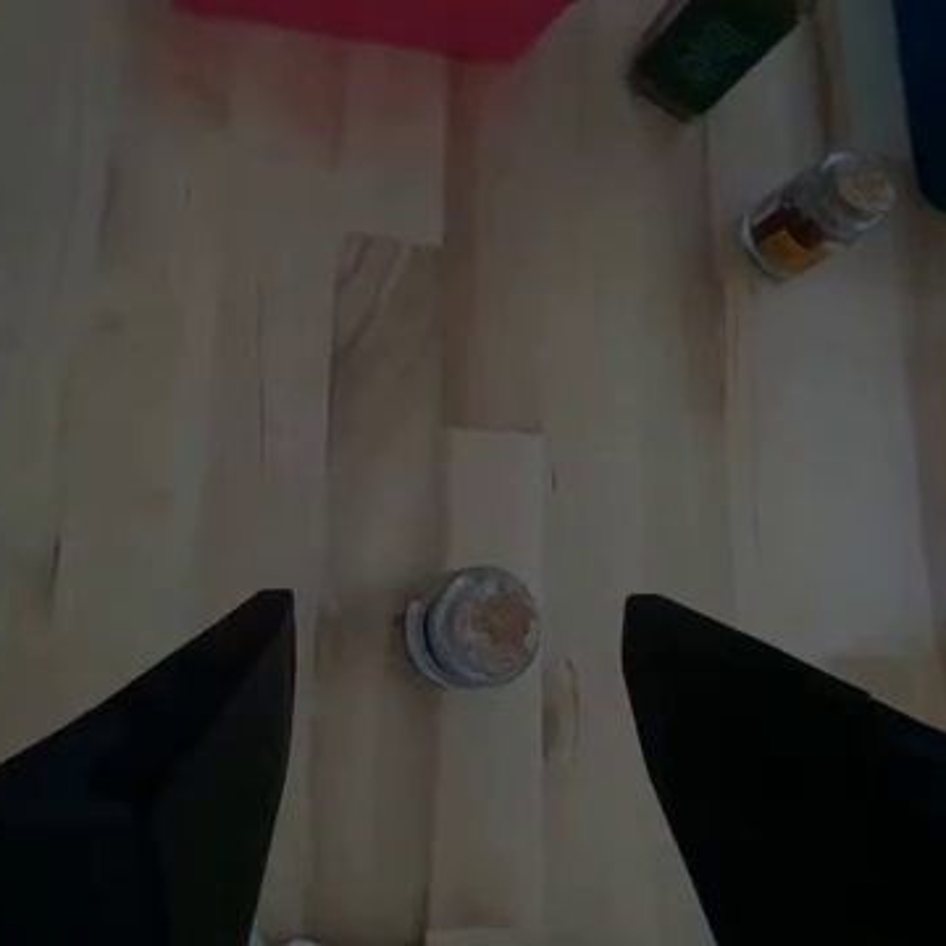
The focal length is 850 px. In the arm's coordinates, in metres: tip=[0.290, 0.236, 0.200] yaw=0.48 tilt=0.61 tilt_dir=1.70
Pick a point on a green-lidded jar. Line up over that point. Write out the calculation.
Green-lidded jar: pixel (713, 38)
Going straight down, the gripper lands at: (280, 647)
Gap right in the image ≈ 0.175 m
Gap up in the image ≈ 0.258 m
Image right, in the arm's axes = (cos(yaw), sin(yaw)) = (cos(0.48), sin(0.48)) = (0.887, 0.462)
Image up, in the arm's axes = (-sin(yaw), cos(yaw)) = (-0.462, 0.887)
Move = gap right × image right + gap up × image up = 0.175 × (0.887, 0.462) + 0.258 × (-0.462, 0.887) = (0.036, 0.310) m
Goal = tip + move = (0.290, 0.236) + (0.036, 0.310) = (0.326, 0.546) m
Distance to move = √(0.036² + 0.310²) = 0.312 m
Lined up already (within 0.02 m)? 0.312 ≥ 0.02, so no
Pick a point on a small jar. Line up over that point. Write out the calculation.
Small jar: pixel (818, 214)
Going straight down, the gripper lands at: (280, 647)
Gap right in the image ≈ 0.227 m
Gap up in the image ≈ 0.187 m
Image right, in the arm's axes = (cos(yaw), sin(yaw)) = (cos(0.48), sin(0.48)) = (0.887, 0.462)
Image up, in the arm's axes = (-sin(yaw), cos(yaw)) = (-0.462, 0.887)
Move = gap right × image right + gap up × image up = 0.227 × (0.887, 0.462) + 0.187 × (-0.462, 0.887) = (0.115, 0.271) m
Goal = tip + move = (0.290, 0.236) + (0.115, 0.271) = (0.405, 0.507) m
Distance to move = √(0.115² + 0.271²) = 0.294 m
Lined up already (within 0.02 m)? 0.294 ≥ 0.02, so no
